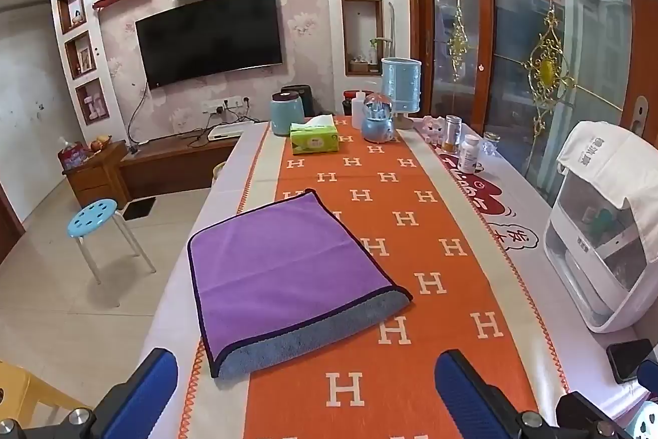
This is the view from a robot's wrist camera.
0.1 m of clearance, enough for the purple towel near [283, 283]? Write 1 for yes and 0 for no. 0
Compare the depth of the purple towel near [283, 283] and the green tissue box near [317, 136]. Which is farther? green tissue box
Tell me the distance from the viewpoint to the blue stool near [91, 217]. (in m) Number only. 1.298
The orange H-patterned runner near [350, 421] is how far from the purple towel near [283, 283] in m? Number only. 0.239
